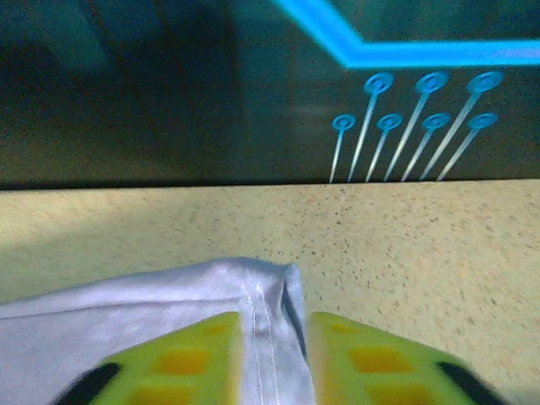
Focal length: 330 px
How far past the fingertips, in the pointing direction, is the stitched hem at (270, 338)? I'd say 11.9 cm.
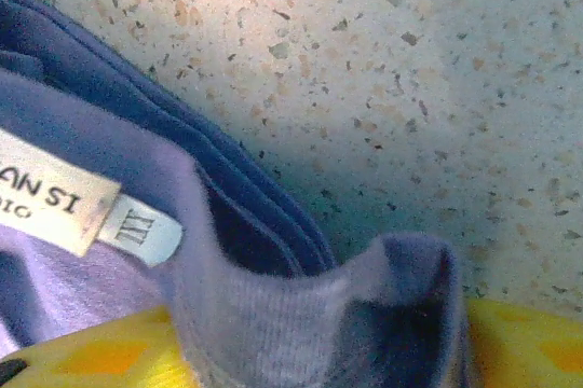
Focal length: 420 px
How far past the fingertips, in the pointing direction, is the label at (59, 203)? I'd say 0.8 cm.
